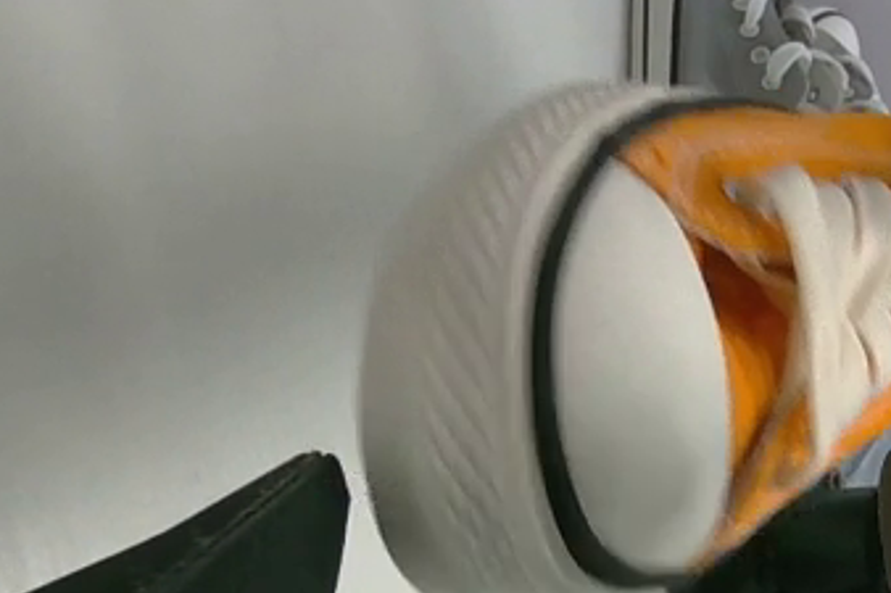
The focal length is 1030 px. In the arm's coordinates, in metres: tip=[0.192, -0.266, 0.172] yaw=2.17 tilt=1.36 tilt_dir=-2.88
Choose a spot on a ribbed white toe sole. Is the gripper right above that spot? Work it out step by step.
Ribbed white toe sole: pixel (467, 523)
Going straight down, the gripper lands at: (607, 479)
Offset right in the image ~ -0.022 m
Offset up in the image ~ -0.008 m
Image right, in the arm's axes = (cos(yaw), sin(yaw)) = (cos(2.17), sin(2.17)) = (-0.564, 0.826)
Image up, in the arm's axes = (-sin(yaw), cos(yaw)) = (-0.826, -0.564)
Move = offset right * image right + offset up * image up = -0.022 * (-0.564, 0.826) + (-0.008) * (-0.826, -0.564) = (0.019, -0.014) m
New position = tip + move = (0.192, -0.266) + (0.019, -0.014) = (0.211, -0.280) m
Length of the move = sqrt(0.019**2 + (-0.014)**2) = 0.024 m
Lined up (within 0.02 m)? 0.024 >= 0.02, so no
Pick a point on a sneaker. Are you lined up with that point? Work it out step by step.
Sneaker: pixel (660, 304)
Going straight down, the gripper lands at: (607, 479)
Offset right in the image ~ -0.010 m (as if seen from straight overhead; perspective puts the point's pixel right of the landing spot)
Offset up in the image ~ 0.020 m
Image right, in the arm's axes = (cos(yaw), sin(yaw)) = (cos(2.17), sin(2.17)) = (-0.564, 0.826)
Image up, in the arm's axes = (-sin(yaw), cos(yaw)) = (-0.826, -0.564)
Move = offset right * image right + offset up * image up = -0.010 * (-0.564, 0.826) + 0.020 * (-0.826, -0.564) = (-0.011, -0.020) m
New position = tip + move = (0.192, -0.266) + (-0.011, -0.020) = (0.181, -0.286) m
Length of the move = sqrt((-0.011)**2 + (-0.020)**2) = 0.023 m
Lined up (within 0.02 m)? 0.023 >= 0.02, so no
